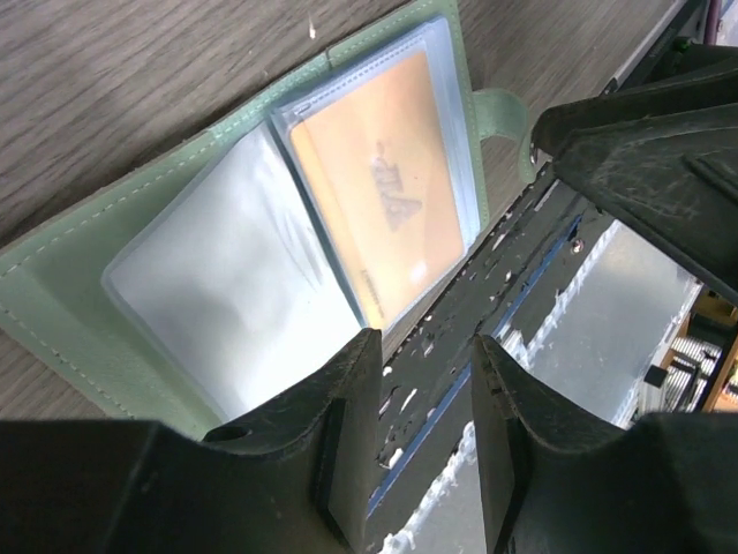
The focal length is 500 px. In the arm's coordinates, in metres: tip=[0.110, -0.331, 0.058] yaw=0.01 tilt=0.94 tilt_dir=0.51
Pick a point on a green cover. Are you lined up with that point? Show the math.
Green cover: pixel (34, 289)
Going straight down, the gripper lands at: (335, 297)
Offset right in the image ≈ -0.078 m
Offset up in the image ≈ 0.033 m
Image right, in the arm's axes = (cos(yaw), sin(yaw)) = (cos(0.01), sin(0.01)) = (1.000, 0.010)
Image up, in the arm's axes = (-sin(yaw), cos(yaw)) = (-0.010, 1.000)
Move = offset right * image right + offset up * image up = -0.078 * (1.000, 0.010) + 0.033 * (-0.010, 1.000) = (-0.078, 0.032) m
Target = tip + move = (0.110, -0.331) + (-0.078, 0.032) = (0.032, -0.299) m
Distance to move = sqrt((-0.078)^2 + 0.032^2) = 0.084 m
Lined up (within 0.02 m)? 0.084 >= 0.02, so no
